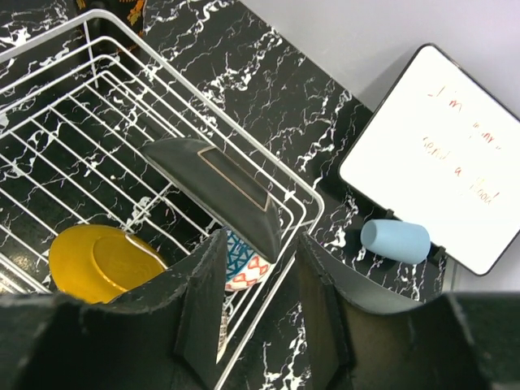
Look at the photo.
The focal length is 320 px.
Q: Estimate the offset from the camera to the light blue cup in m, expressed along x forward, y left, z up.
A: (0.562, -0.246, -0.077)
